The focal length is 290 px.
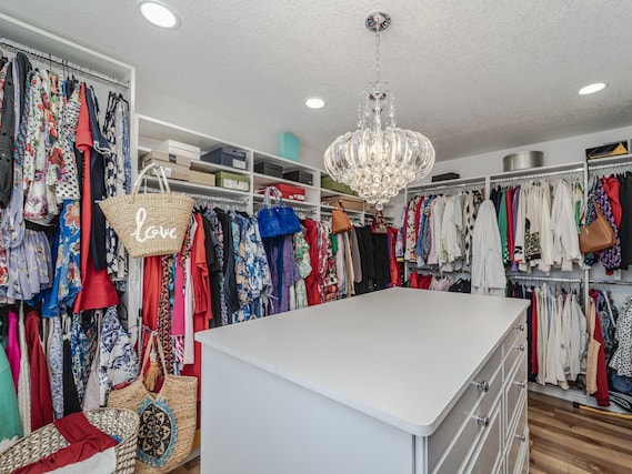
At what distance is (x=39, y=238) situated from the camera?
1.40 metres

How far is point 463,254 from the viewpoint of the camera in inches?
117

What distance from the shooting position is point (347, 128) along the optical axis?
2641mm

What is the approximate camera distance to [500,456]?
1.08 m

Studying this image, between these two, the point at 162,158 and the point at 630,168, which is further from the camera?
the point at 630,168

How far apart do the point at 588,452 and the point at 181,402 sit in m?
2.48

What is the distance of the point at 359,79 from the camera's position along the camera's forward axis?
183 centimetres

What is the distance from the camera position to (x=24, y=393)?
1.32 metres

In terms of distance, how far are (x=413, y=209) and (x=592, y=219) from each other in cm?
155

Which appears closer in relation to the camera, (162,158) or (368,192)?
(368,192)

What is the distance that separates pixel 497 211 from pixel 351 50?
215cm

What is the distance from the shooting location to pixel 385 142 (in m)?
1.35

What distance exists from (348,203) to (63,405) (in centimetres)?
266

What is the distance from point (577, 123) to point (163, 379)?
368cm

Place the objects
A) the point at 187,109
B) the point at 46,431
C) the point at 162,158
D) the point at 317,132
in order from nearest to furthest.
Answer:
the point at 46,431, the point at 162,158, the point at 187,109, the point at 317,132

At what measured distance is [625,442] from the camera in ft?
5.94

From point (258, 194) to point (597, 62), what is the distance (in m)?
2.37

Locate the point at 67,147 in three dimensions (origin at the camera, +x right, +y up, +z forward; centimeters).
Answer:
(-120, 44, 145)

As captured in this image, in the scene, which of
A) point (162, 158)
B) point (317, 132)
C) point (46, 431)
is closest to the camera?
point (46, 431)

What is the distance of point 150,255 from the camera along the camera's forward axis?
5.18 ft

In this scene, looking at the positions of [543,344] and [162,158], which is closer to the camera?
[162,158]

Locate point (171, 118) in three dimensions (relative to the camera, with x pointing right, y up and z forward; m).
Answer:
(-1.07, 0.89, 2.19)

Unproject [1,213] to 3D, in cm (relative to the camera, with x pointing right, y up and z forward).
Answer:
(-133, 10, 128)
